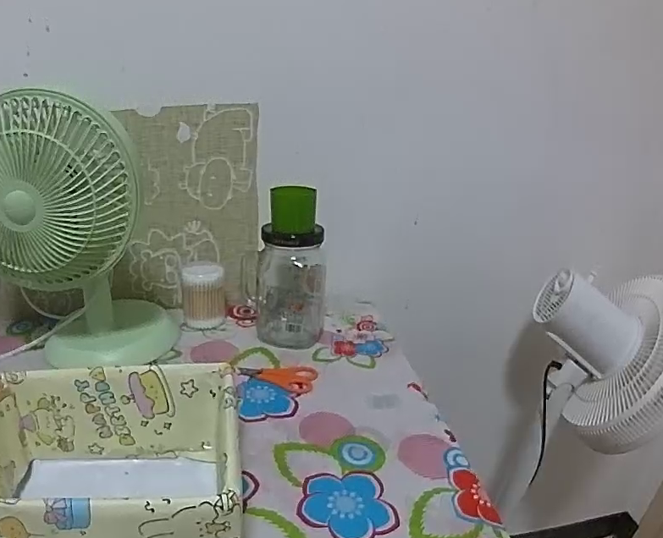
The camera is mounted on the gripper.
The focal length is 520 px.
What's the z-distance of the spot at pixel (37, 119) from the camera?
about 40.8 centimetres
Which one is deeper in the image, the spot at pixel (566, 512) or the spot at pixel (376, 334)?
the spot at pixel (566, 512)
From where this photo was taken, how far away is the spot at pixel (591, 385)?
about 70.8 centimetres
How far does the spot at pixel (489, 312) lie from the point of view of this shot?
about 84.2 centimetres
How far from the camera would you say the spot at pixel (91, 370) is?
about 36.8 centimetres
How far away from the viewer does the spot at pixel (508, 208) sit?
about 78.7 centimetres
